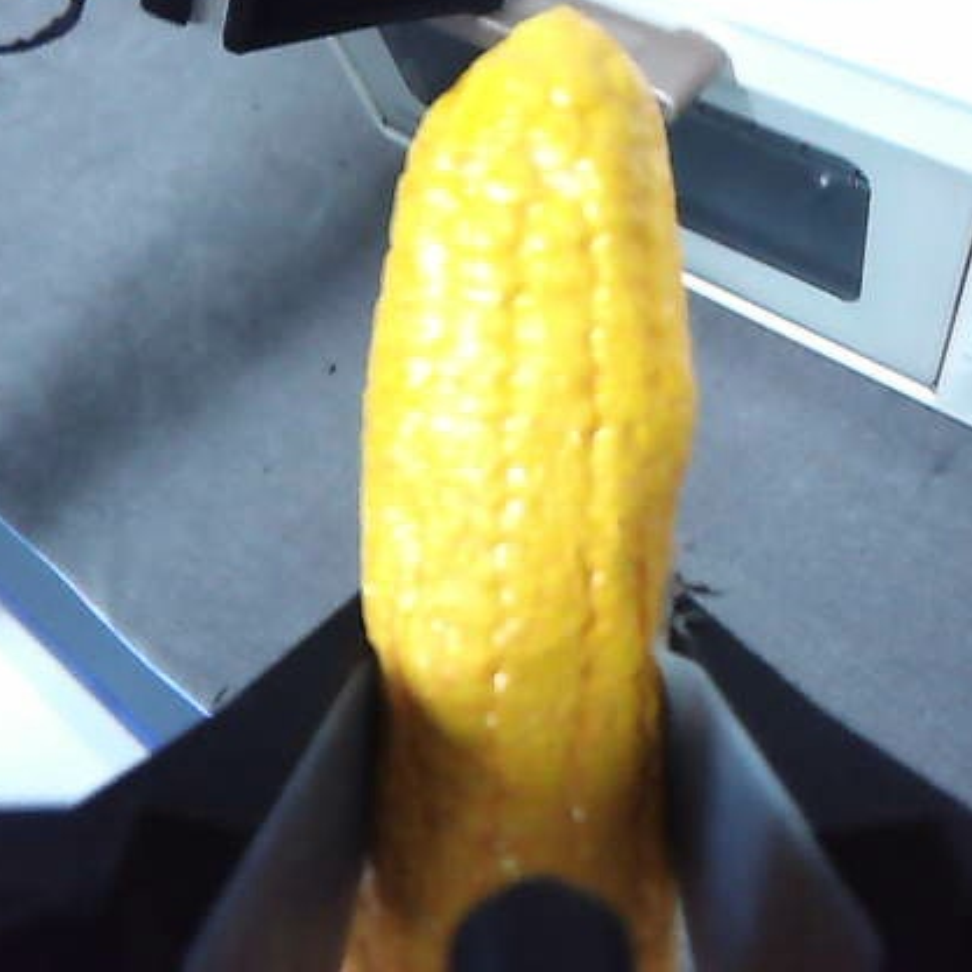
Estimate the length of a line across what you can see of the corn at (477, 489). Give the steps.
True span ≈ 3.2 cm
Edges: (359, 486), (676, 495)
Span in the image = √((676 − 359)² + (495 − 486)²) = 317 px
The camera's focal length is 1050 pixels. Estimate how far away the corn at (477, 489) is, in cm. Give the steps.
Depth = focal length × true span / span in the image = 1050 × 3.2 / 317 = 10.6 cm
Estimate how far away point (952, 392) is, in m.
0.384
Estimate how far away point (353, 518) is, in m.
0.473
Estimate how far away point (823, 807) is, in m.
0.081
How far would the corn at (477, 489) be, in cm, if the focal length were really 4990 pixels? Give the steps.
Depth = focal length × true span / span in the image = 4990 × 3.2 / 317 = 50.4 cm
